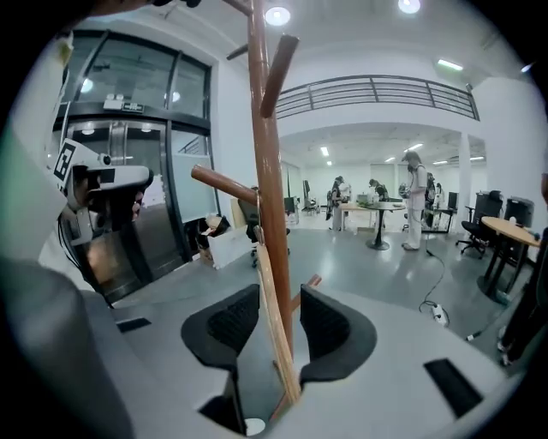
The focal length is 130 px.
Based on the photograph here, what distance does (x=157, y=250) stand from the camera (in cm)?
170.2

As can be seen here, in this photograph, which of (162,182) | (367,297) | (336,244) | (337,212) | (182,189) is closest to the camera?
(367,297)

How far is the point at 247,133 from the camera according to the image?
3.153 m

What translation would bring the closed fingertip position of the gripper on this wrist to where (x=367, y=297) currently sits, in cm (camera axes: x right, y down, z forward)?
(99.3, 78.5, 99.1)

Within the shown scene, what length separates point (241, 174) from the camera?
10.121 ft

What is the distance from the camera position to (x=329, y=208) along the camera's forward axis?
3.884 m

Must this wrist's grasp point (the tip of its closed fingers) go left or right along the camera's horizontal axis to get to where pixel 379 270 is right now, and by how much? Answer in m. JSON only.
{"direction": "right", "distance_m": 1.481}

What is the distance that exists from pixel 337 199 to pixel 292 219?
6.552 feet

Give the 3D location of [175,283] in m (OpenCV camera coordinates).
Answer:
(-1.558, 0.976, 1.582)

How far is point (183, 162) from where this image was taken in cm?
205.8

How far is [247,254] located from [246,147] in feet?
8.860

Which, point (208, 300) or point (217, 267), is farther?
point (217, 267)

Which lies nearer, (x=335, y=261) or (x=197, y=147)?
(x=335, y=261)

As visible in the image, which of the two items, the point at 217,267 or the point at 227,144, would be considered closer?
the point at 217,267

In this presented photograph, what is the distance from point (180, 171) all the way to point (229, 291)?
225.9 centimetres

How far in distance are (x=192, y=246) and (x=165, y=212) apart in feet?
2.796

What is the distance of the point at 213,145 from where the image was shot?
2.466 meters

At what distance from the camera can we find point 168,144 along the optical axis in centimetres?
166.2

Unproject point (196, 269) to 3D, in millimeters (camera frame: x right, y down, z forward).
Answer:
(-1418, 883, 2015)

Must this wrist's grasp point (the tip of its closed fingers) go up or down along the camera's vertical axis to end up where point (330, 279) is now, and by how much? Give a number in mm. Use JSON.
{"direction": "down", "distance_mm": 714}

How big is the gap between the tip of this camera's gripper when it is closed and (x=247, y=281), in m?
1.801

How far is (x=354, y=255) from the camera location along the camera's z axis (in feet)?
6.608

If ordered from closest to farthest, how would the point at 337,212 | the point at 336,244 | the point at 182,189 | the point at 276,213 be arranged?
1. the point at 276,213
2. the point at 182,189
3. the point at 336,244
4. the point at 337,212

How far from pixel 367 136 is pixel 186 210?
4971 millimetres

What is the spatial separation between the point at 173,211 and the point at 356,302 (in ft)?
9.746

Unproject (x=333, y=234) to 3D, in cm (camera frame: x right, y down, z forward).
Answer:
(147.9, 37.1, 316.5)

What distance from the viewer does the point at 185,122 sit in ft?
6.048
